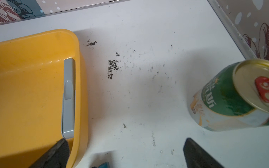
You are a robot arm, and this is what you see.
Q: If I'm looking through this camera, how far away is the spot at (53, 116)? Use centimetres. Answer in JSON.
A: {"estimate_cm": 22.8}
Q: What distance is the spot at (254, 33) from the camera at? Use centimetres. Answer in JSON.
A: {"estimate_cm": 30.5}
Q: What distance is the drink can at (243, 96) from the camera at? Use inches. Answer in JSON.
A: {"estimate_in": 4.7}
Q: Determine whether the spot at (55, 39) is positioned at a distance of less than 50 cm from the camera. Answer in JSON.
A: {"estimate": true}
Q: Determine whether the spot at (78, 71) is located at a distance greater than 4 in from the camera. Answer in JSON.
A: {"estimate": true}
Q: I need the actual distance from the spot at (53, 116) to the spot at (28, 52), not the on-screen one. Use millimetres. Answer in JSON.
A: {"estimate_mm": 149}
